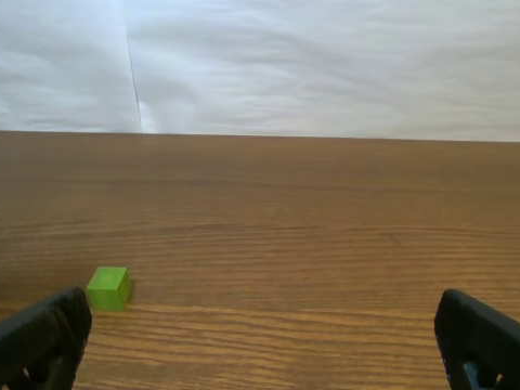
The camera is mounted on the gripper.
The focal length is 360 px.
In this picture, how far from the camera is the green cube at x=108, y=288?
roughly 30.2 cm
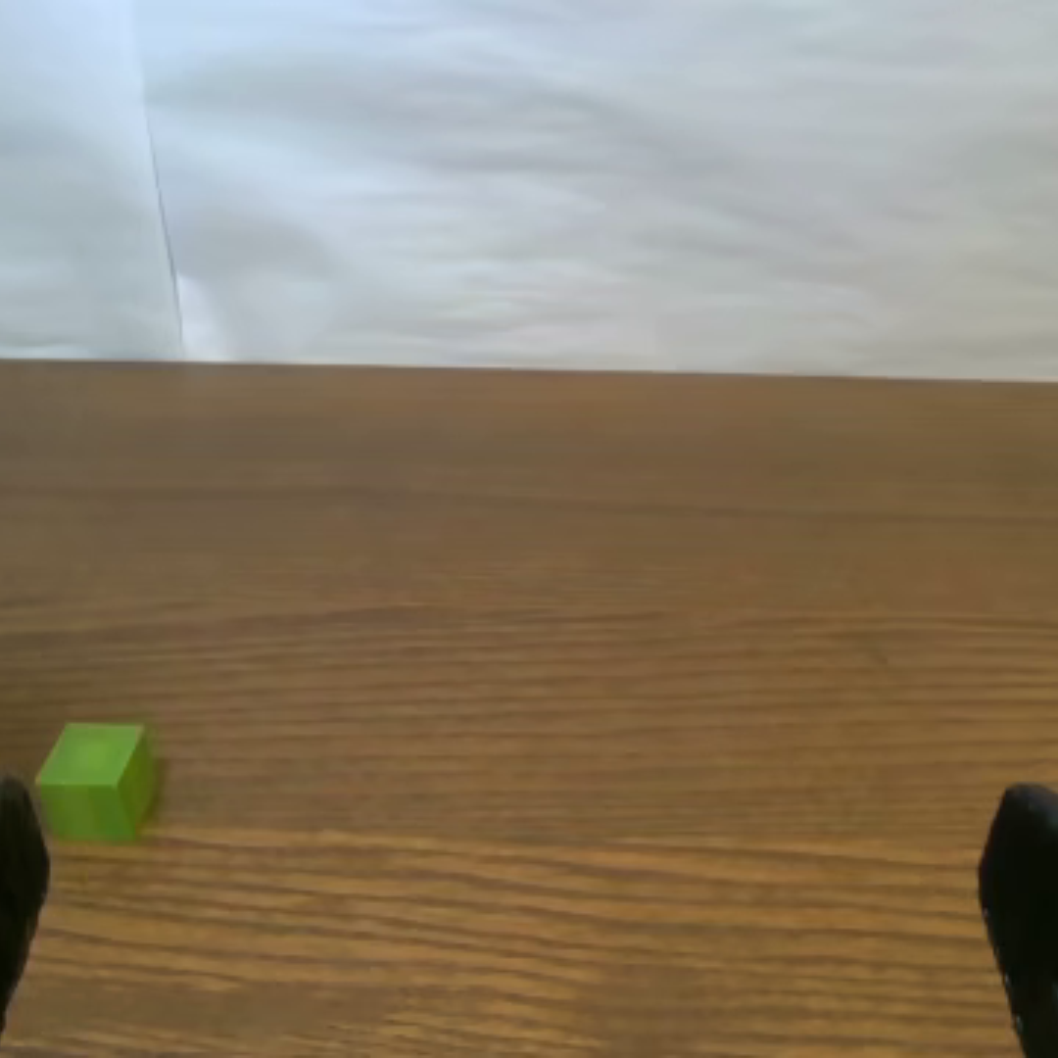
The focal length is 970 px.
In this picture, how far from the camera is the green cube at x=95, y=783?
roughly 30.2 cm
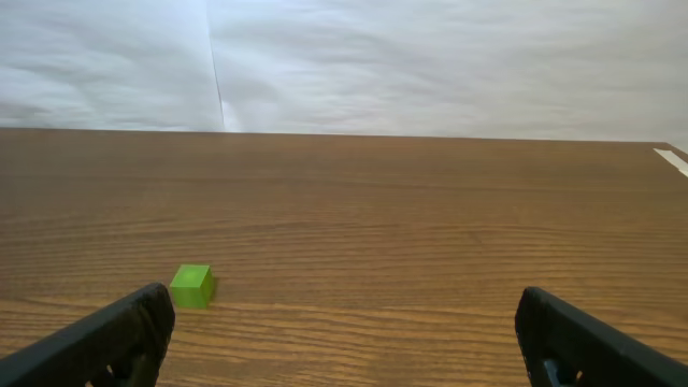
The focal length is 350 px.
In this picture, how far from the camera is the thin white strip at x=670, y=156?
roughly 59.6 cm
